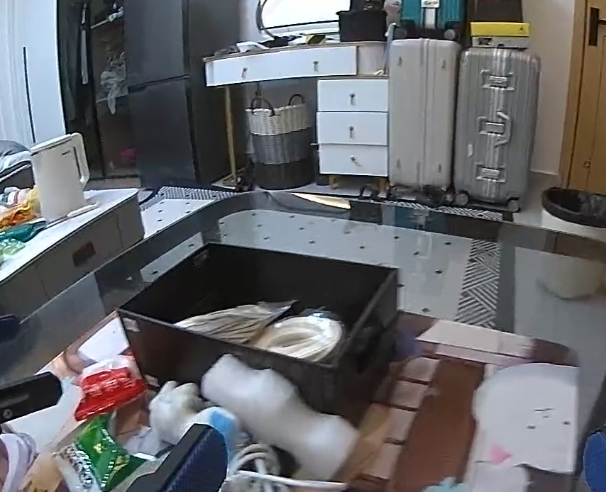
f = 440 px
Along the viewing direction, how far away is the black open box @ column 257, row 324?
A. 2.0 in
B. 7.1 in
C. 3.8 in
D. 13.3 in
D
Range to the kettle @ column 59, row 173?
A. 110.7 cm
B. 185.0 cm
A
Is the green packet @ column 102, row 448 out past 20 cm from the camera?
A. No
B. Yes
B
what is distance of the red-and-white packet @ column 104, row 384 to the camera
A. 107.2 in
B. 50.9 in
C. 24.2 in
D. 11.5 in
D
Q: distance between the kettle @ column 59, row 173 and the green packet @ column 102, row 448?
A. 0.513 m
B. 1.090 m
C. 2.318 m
B
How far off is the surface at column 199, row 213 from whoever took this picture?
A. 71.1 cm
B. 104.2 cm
A
